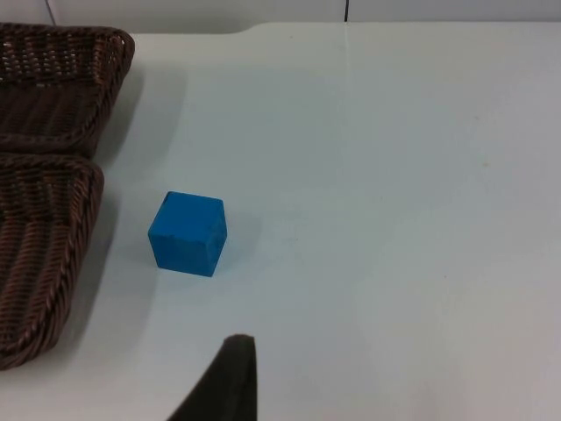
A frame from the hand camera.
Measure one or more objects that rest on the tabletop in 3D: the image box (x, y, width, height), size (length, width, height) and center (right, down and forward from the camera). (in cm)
blue cube: [148, 192, 79, 84]; [5.3, 5.0, 5.0]; [-7.6, 2.3, 46.3] cm

